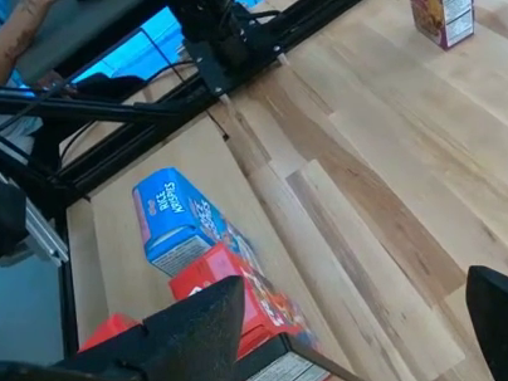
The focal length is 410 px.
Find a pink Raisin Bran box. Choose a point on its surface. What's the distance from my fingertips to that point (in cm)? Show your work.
Where the fingertips would meet: at (355, 284), depth ≈ 10.9 cm
Pink Raisin Bran box: at (447, 20), depth ≈ 47.6 cm
Ahead = object depth - fingertip depth = 47.6 - 10.9 = 36.7 cm
Right of the fingertips ≈ 14.3 cm
Down from the fingertips ≈ -24.6 cm
Straight-line distance = √(ahead² + right² + down²) = √(36.7² + 14.3² + (-24.6)²) = 46.4 cm
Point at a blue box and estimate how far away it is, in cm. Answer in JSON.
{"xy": [184, 224], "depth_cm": 27.4}
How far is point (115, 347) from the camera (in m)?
0.064
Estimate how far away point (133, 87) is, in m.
0.765
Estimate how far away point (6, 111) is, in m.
0.512
